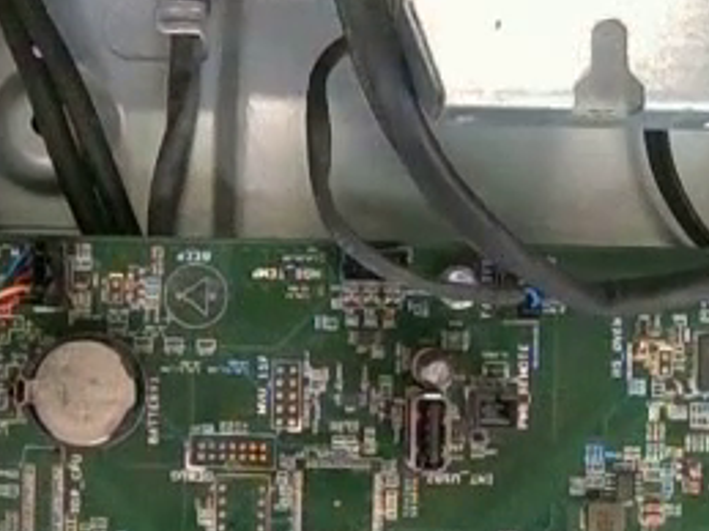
From where the picture was taken, point (327, 428) is about 20.8 centimetres away.
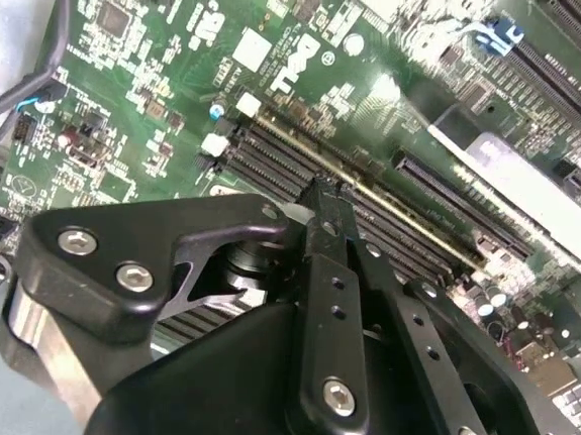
From where the picture was taken, point (286, 378) is about 6.8 centimetres away.
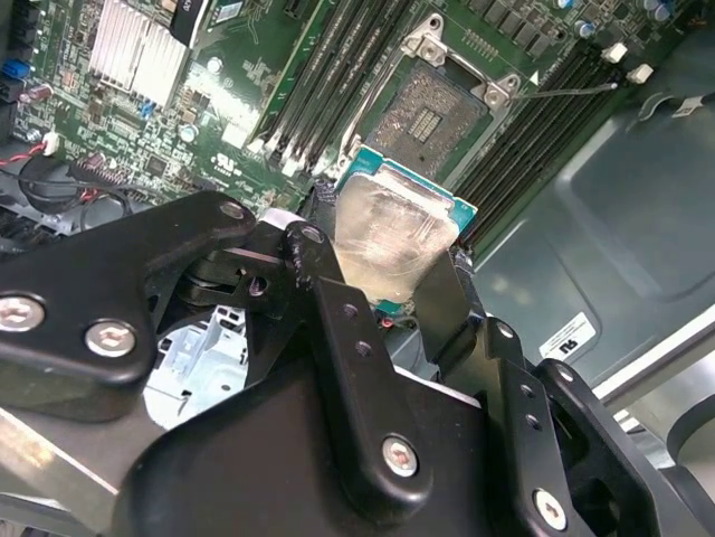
From where the picture was taken, point (83, 251) is about 7.1 centimetres away.
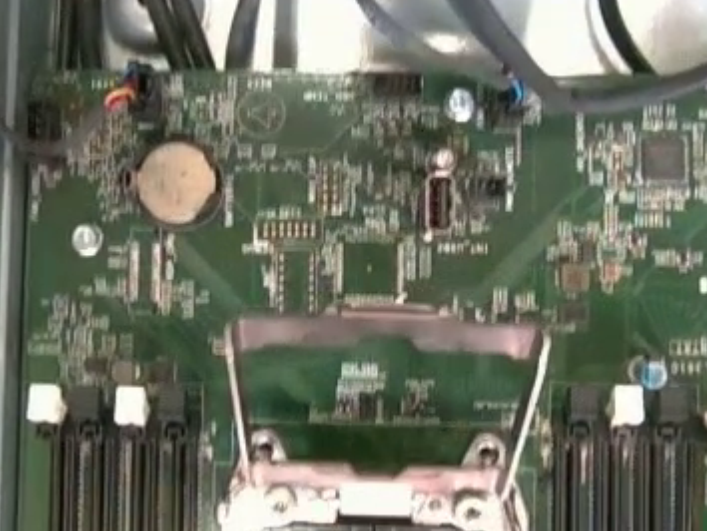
From where the picture was taken, point (688, 528) is about 19.1 centimetres away.
